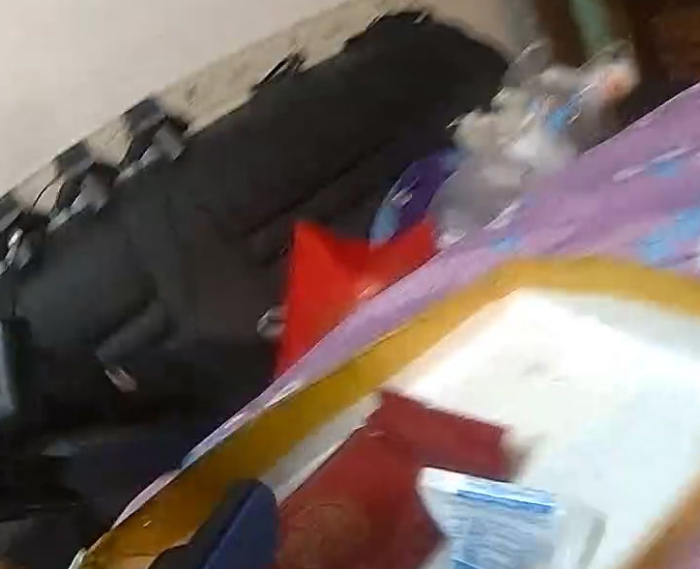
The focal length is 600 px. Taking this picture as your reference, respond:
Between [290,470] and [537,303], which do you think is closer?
[290,470]

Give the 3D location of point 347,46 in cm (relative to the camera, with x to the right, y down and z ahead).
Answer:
(-3.0, -60.6, 144.7)

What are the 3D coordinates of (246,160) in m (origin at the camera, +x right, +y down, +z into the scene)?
(-0.225, -0.256, 1.220)

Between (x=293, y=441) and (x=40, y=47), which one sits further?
(x=40, y=47)

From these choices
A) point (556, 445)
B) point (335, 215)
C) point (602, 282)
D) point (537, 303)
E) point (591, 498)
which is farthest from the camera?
point (335, 215)

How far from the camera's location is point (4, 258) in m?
1.094

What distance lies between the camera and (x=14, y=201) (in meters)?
1.120

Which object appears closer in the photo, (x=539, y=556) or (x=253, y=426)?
(x=539, y=556)

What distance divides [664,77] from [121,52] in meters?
1.325

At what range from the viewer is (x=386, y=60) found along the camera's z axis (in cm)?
135.8

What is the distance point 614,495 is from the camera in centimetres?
20.5

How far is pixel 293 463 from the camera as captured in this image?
0.293 meters

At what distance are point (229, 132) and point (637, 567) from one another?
1226mm

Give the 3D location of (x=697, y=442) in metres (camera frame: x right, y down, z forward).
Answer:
(0.138, 0.065, 0.204)

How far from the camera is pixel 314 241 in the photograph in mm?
960

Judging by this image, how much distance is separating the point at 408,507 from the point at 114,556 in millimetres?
156

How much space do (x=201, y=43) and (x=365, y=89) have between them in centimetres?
42.9

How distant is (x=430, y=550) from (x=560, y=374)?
0.403 ft

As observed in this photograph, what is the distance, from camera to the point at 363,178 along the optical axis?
1291mm

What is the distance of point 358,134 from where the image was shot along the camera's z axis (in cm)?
130.0

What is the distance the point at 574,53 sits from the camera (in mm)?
1595

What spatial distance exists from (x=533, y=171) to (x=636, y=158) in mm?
636

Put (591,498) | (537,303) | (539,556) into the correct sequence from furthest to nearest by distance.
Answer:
(537,303) > (591,498) > (539,556)
